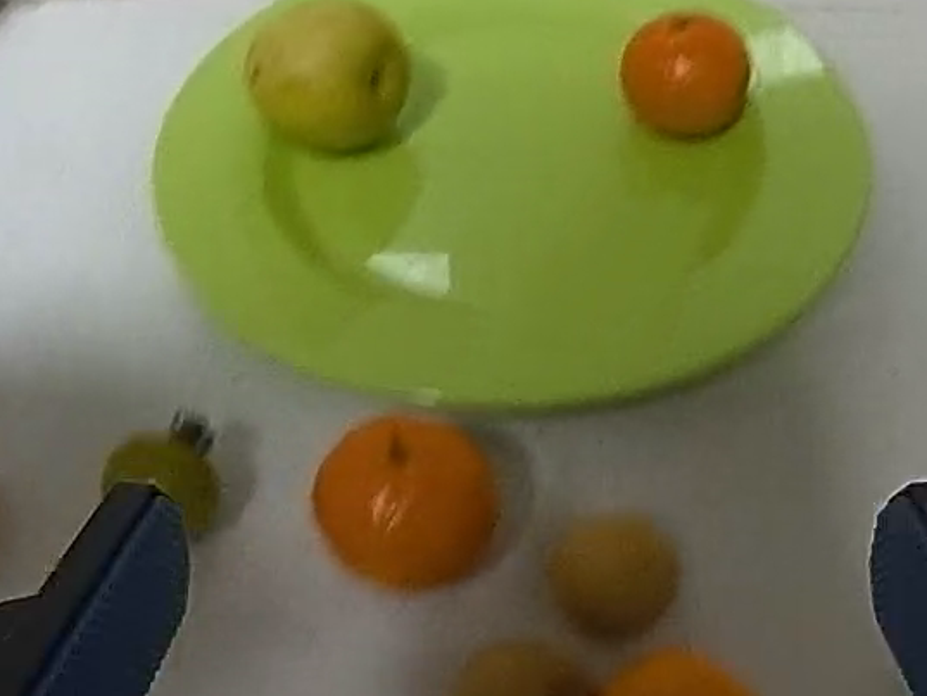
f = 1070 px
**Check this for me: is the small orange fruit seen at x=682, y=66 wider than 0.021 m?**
Yes.

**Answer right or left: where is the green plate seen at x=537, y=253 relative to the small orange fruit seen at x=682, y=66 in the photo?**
Left.

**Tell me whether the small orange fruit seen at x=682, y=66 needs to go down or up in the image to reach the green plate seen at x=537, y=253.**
Down.

